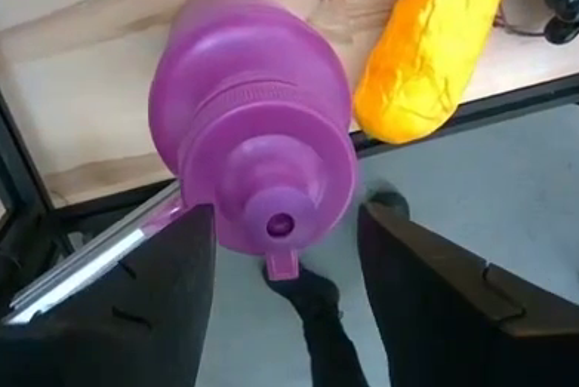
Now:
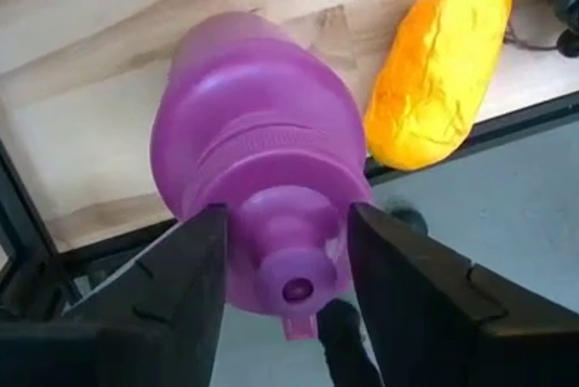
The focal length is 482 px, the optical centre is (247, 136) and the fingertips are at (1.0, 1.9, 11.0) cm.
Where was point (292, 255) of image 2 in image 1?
[277, 194]
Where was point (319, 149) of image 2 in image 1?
[306, 104]
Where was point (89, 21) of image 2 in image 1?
out of view
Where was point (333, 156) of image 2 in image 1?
[320, 111]
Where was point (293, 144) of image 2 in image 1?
[282, 98]
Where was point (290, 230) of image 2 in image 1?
[277, 172]
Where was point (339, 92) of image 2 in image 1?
[330, 58]
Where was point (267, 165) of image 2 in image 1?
[256, 115]
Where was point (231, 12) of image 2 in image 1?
out of view
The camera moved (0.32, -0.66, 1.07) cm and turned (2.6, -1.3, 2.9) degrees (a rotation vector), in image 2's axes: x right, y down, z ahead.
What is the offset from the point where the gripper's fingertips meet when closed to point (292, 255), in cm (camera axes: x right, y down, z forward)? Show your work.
Match in image 1: (277, 194)
Lens distortion: small
Corrected for the turn = (277, 194) rotated by (-2.6, 1.3, -2.9) degrees = (292, 215)
Shift in y = 215 - 255 = -40 px
Pixels from centre = 215 - 136 = 79 px
Depth = (focal length * move down - pixels from centre * move ahead) / shift = (482 * (-0.66) - 79 * 1.07) / (-40) = (-318.12 - 84.53) / (-40) = -402.65 / (-40) = 10.1 cm
Right of the camera = (x - centre x) * depth / focal length = (292 - 247) * 10.1 / 482 = 0.9 cm
Down from the camera = (y - centre y) * depth / focal length = (255 - 136) * 10.1 / 482 = 2.5 cm
Offset = (right, down, depth) - fingertips = (0.9, 2.5, 10.1) - (1.0, 1.9, 11.0) = (-0.1, 0.6, -0.9) cm
Would closing now pinch that exact spot? yes
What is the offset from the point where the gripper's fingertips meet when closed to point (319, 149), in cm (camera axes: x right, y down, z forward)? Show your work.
Match in image 1: (306, 104)
Lens distortion: small
Corrected for the turn = (306, 104) rotated by (-2.6, 1.3, -2.9) degrees = (316, 123)
Shift in y = 123 - 149 = -26 px
Pixels from centre = 123 - 136 = -13 px
Depth = (focal length * move down - pixels from centre * move ahead) / shift = (482 * (-0.66) - (-13) * 1.07) / (-26) = (-318.12 - (-13.91)) / (-26) = -304.21 / (-26) = 11.7 cm
Right of the camera = (x - centre x) * depth / focal length = (319 - 247) * 11.7 / 482 = 1.7 cm
Down from the camera = (y - centre y) * depth / focal length = (149 - 136) * 11.7 / 482 = 0.3 cm
Offset = (right, down, depth) - fingertips = (1.7, 0.3, 11.7) - (1.0, 1.9, 11.0) = (0.7, -1.6, 0.7) cm
Would closing now pinch that exact spot? maybe
